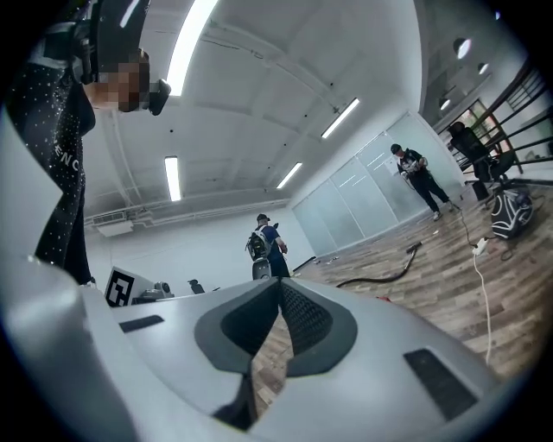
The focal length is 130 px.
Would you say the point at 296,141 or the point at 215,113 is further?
the point at 296,141

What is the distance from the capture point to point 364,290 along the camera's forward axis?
1.391 metres

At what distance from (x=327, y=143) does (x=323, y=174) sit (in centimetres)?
112.0

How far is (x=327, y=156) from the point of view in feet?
13.851

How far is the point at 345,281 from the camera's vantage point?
1886mm

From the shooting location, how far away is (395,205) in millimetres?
2967

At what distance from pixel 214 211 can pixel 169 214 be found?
1.384 meters

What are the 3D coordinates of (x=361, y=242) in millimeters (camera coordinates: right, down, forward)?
(2828, 804, 3941)

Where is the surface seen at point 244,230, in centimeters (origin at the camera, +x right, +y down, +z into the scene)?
(-119.5, 40.9, 449.5)

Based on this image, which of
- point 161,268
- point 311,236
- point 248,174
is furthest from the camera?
point 311,236

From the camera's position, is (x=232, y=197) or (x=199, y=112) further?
(x=232, y=197)

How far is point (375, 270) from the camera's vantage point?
1.698m

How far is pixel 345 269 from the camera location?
2.483 m

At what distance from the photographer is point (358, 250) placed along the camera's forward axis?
3.287m

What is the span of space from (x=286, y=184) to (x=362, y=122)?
3842mm

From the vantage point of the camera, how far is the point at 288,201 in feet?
19.732

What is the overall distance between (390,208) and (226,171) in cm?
513.8

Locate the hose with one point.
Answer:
(387, 280)
